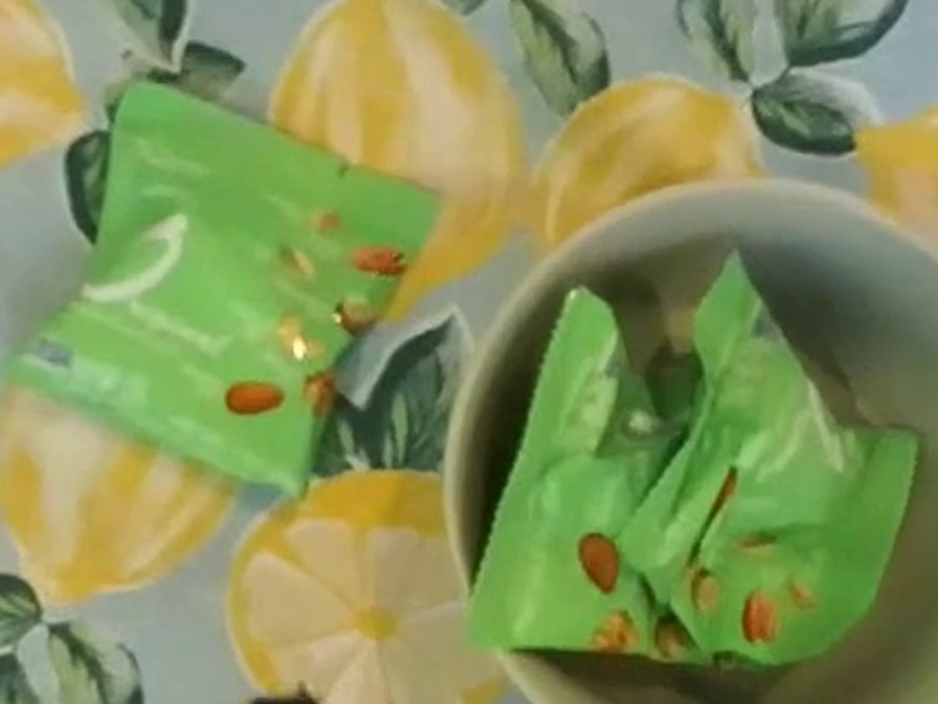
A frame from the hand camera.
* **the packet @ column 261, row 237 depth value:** 420 millimetres
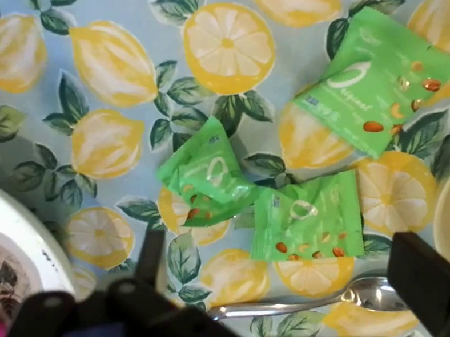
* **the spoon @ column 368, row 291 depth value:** 394 millimetres
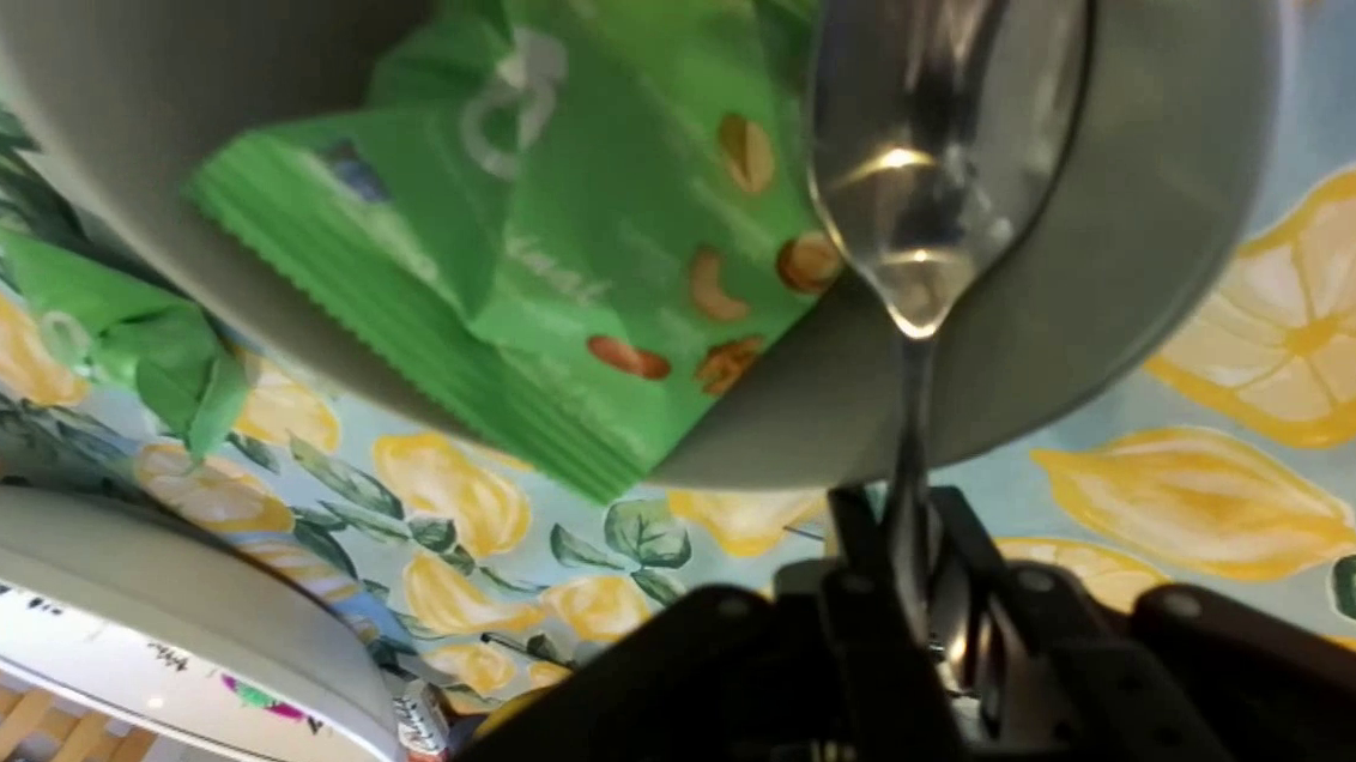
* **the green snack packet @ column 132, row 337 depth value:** 262 millimetres
